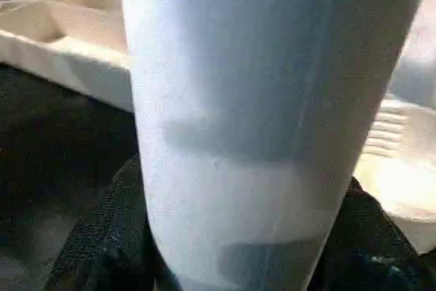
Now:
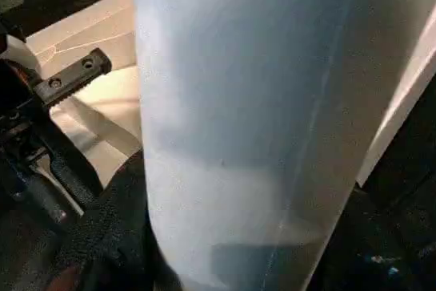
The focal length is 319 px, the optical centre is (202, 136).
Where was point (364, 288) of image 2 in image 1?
on the gripper
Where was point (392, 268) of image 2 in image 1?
on the gripper
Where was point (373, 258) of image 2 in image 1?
on the gripper
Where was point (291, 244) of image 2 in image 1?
on the gripper
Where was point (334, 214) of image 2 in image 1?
on the gripper
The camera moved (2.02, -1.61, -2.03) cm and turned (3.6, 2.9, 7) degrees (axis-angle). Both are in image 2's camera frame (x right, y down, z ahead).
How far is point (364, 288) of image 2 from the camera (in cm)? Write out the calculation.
Same point in image 1: it moves with the camera, so can't triangulate
Estimated depth ≈ 6.3 cm
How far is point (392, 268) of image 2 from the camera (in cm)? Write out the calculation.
Same point in image 1: it moves with the camera, so can't triangulate
Estimated depth ≈ 5.9 cm
